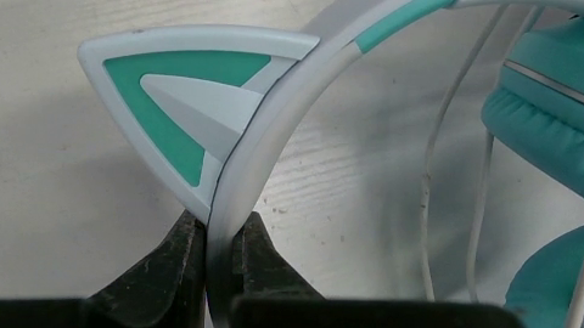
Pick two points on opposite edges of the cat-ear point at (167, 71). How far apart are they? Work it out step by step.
True size ~ 3.7 cm
Edges: (108, 35), (249, 122)
Size in pixels = sqrt((249 - 108)**2 + (122 - 35)**2) = 166 px
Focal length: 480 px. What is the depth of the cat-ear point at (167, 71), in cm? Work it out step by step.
Distance from the camera = focal length * true size / size in pixels = 480 * 3.7 / 166 = 10.7 cm
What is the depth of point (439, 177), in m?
0.223
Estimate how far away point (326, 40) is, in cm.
10.2
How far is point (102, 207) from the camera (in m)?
0.185
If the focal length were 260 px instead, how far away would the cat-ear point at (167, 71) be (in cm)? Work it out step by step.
Distance from the camera = focal length * true size / size in pixels = 260 * 3.7 / 166 = 5.8 cm
